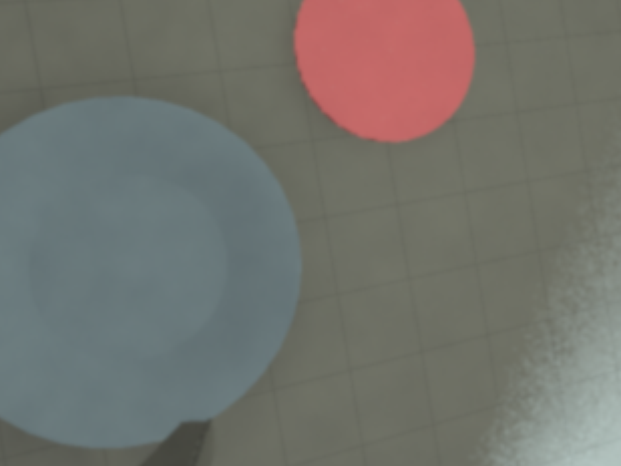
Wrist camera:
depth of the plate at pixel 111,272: 30cm
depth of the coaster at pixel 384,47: 32cm
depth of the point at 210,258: 31cm
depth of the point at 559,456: 35cm
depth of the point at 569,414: 35cm
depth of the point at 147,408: 29cm
